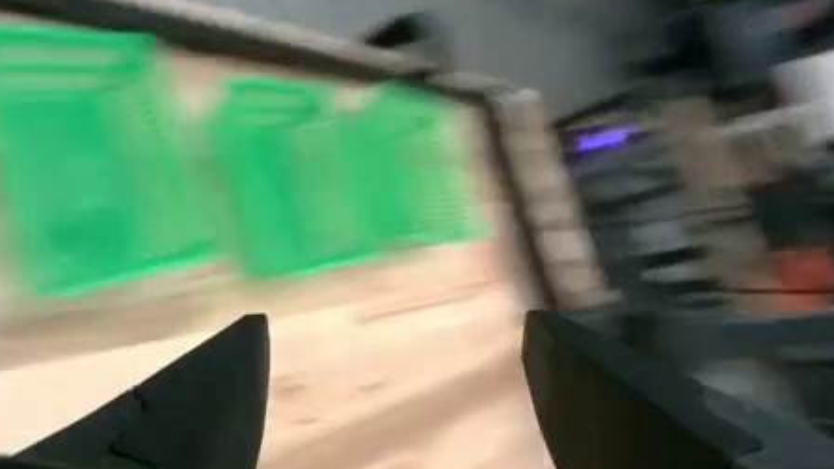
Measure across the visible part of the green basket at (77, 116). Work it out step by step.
Real span ≈ 15.8 cm
Edges: (51, 28), (125, 280)
Apparent span = √((125 − 51)² + (280 − 28)²) = 263 px
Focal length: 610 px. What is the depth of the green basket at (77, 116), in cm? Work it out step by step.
Depth = focal length × real span ÷ apparent span = 610 × 15.8 ÷ 263 = 36.6 cm
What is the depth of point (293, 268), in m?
0.497
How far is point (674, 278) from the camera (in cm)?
304.8
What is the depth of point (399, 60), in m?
0.693
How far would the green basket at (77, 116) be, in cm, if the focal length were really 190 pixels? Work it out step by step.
Depth = focal length × real span ÷ apparent span = 190 × 15.8 ÷ 263 = 11.4 cm
